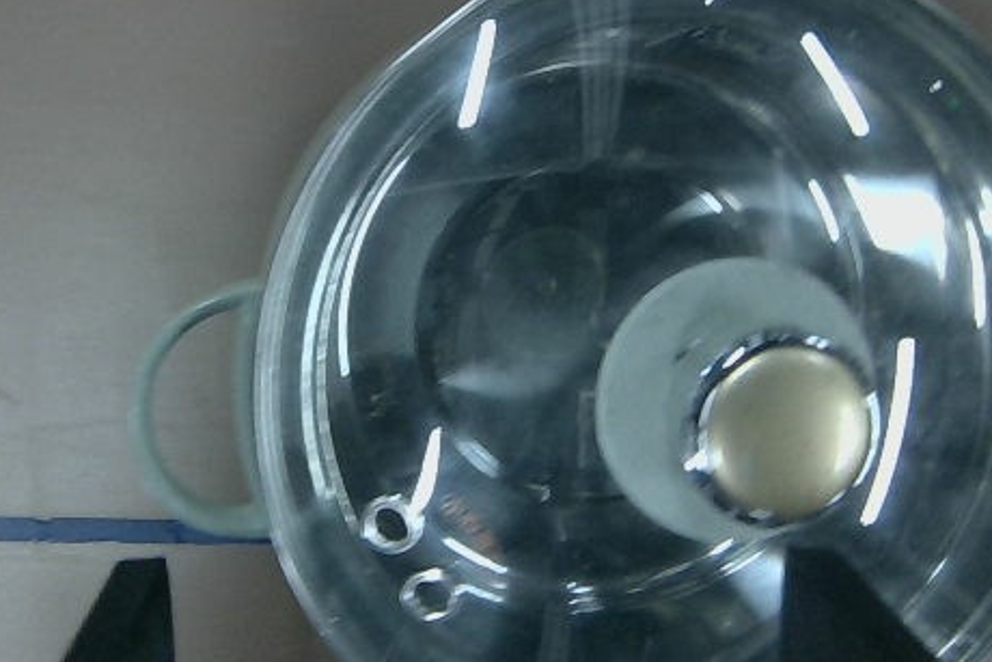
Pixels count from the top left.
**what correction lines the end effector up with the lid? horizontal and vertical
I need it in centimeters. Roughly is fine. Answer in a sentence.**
Lining up the fingers on the lid means moving them 7 cm to the right and 3 cm up.

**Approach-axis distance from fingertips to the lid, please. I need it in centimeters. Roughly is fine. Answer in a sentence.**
The along-axis distance from the fingertips to the lid works out to 20 cm.

